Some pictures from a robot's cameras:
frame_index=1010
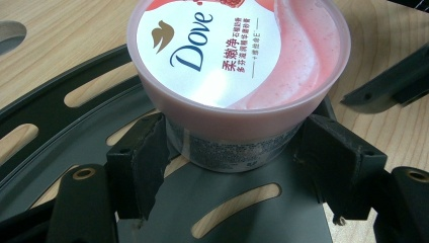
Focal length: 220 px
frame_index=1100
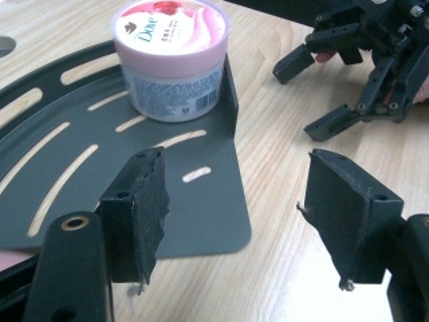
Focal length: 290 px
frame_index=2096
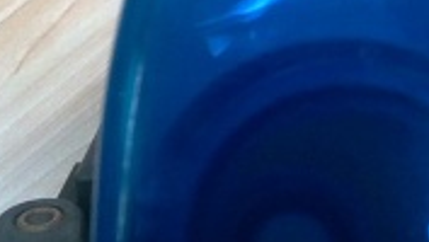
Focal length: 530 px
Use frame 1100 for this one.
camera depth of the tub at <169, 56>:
212 millimetres
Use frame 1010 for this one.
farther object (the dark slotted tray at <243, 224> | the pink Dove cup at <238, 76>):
the dark slotted tray
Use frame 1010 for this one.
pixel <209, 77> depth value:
82 millimetres
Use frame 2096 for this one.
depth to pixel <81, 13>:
225 millimetres
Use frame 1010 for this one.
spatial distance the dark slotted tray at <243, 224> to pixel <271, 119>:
71 millimetres
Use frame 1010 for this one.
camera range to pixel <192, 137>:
86 millimetres
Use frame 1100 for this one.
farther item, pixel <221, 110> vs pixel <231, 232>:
pixel <221, 110>
